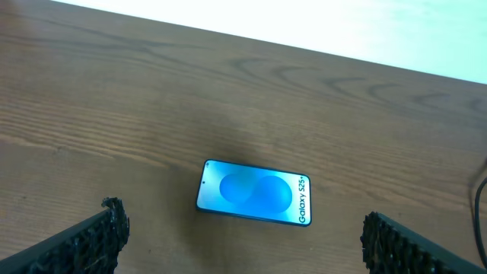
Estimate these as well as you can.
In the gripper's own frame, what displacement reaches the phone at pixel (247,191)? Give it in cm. Shift 0.4cm to the right, 14.5cm down and 20.4cm forward.
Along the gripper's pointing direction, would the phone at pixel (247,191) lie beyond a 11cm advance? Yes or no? yes
